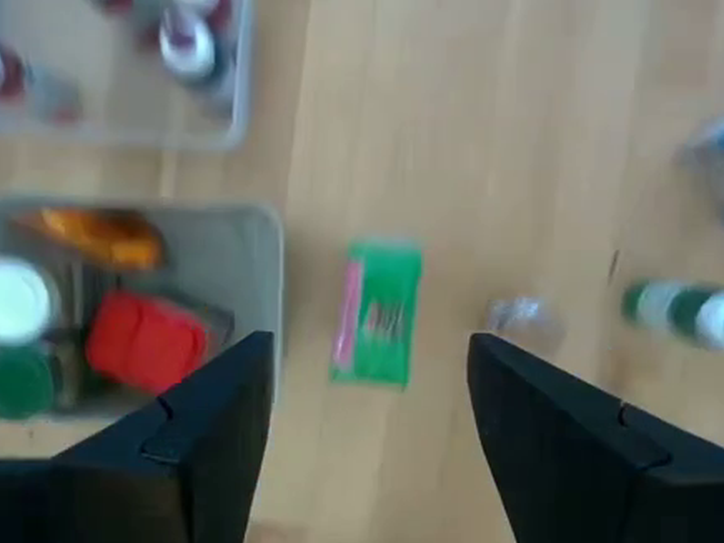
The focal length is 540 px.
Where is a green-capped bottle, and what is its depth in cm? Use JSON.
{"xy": [716, 315], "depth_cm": 28.8}
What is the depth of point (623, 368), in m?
0.381
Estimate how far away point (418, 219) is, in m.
0.386
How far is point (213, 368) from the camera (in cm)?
8.6
